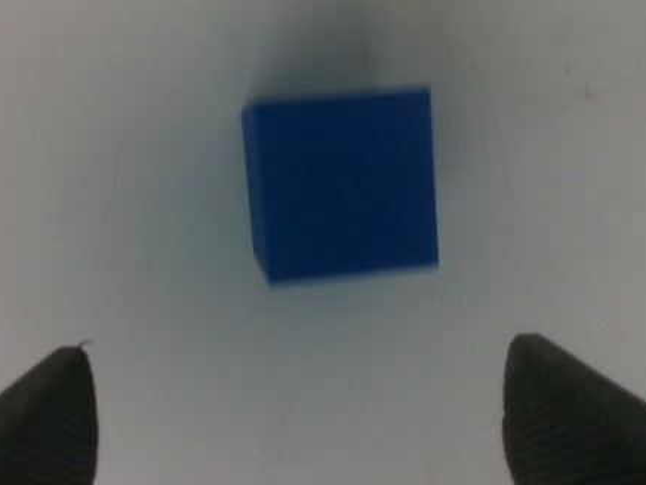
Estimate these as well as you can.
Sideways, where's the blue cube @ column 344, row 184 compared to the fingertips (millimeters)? 14 millimeters to the right
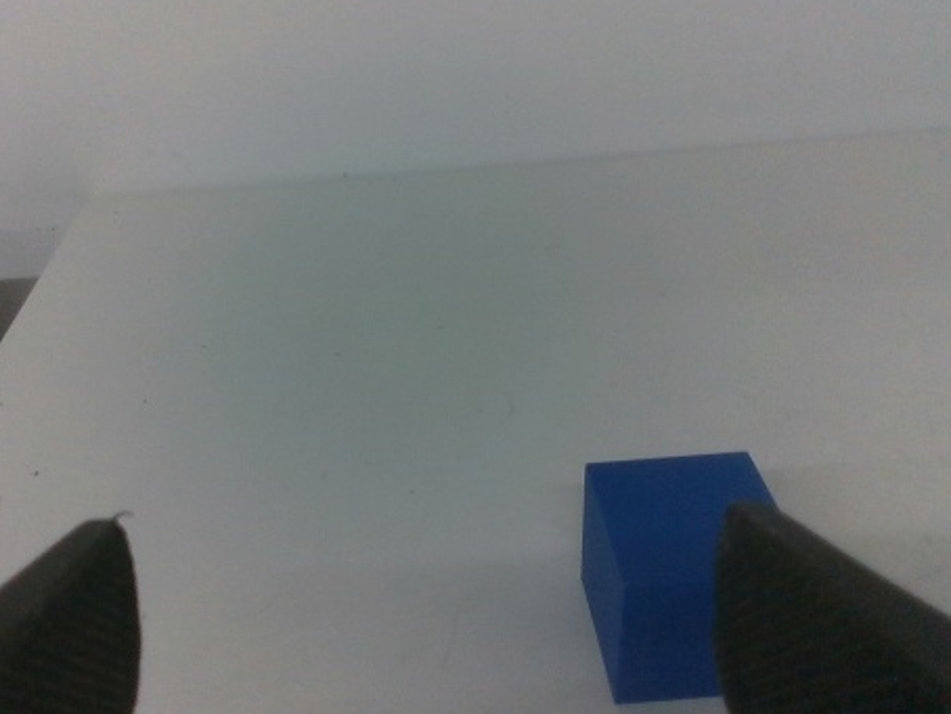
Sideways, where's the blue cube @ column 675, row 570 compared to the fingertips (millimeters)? 71 millimeters to the right
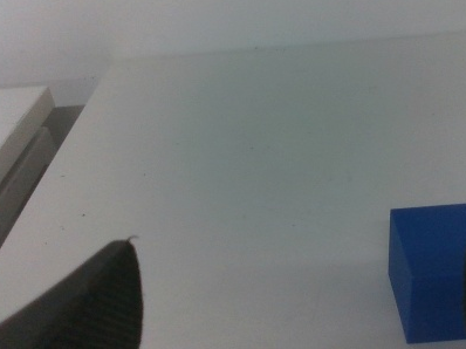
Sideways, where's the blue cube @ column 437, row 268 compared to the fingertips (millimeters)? 69 millimeters to the right
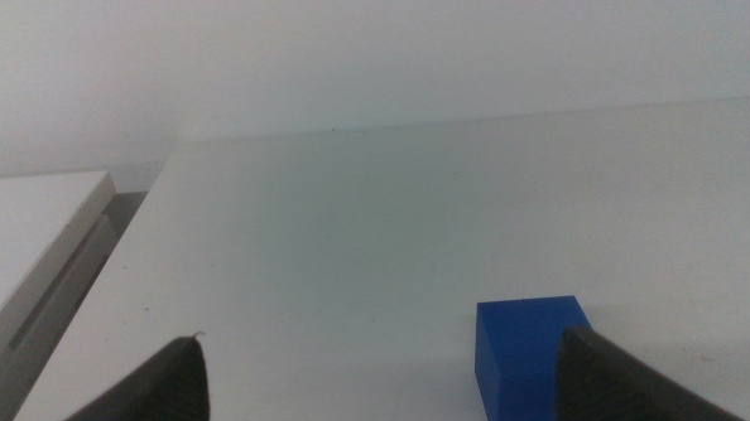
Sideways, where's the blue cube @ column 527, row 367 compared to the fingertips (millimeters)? 69 millimeters to the right
